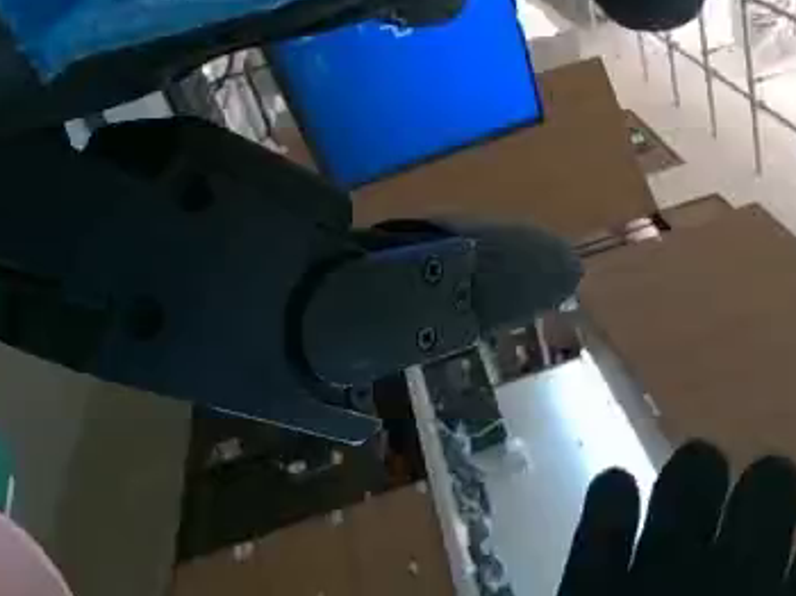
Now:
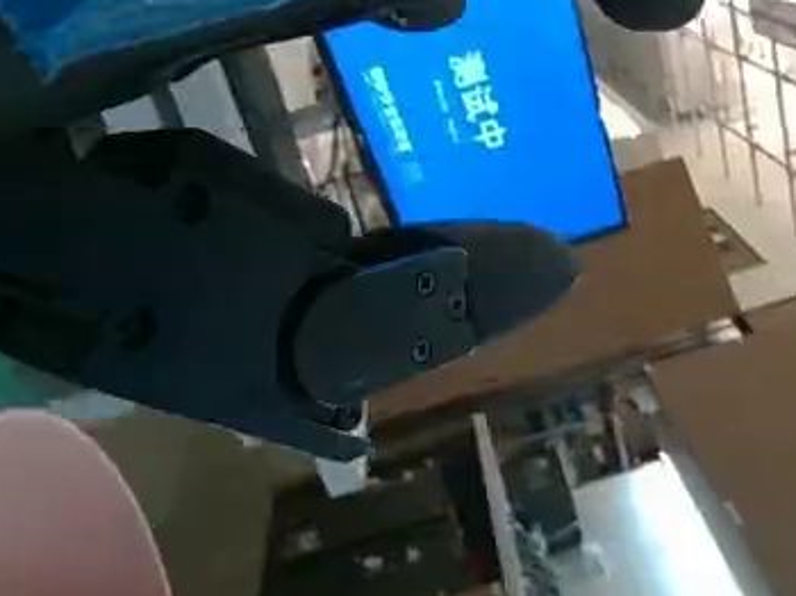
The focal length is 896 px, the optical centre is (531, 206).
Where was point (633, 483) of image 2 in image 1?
[555, 381]
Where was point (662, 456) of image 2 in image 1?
[583, 353]
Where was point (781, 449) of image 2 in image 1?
[698, 342]
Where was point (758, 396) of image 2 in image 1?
[676, 292]
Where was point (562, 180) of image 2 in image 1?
[476, 71]
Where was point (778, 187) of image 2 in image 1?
[696, 87]
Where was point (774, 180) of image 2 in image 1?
[691, 80]
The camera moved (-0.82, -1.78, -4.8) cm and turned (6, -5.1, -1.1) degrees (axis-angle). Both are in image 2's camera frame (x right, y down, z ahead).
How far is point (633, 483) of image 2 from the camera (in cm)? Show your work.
In image 1: (555, 381)
Lens distortion: small
With the camera's turn undone = (555, 381) rotated by (-6, 5.1, 1.1) degrees = (633, 484)
Parallax in y = 484 - 483 = 1 px, too small to triangulate
Depth by eye ≈ 331.2 cm
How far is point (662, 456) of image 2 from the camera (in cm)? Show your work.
In image 1: (583, 353)
Lens distortion: small
With the camera's turn undone = (583, 353) rotated by (-6, 5.1, 1.1) degrees = (662, 455)
Parallax in y = 455 - 456 = -1 px, too small to triangulate
Depth by eye ≈ 342.2 cm
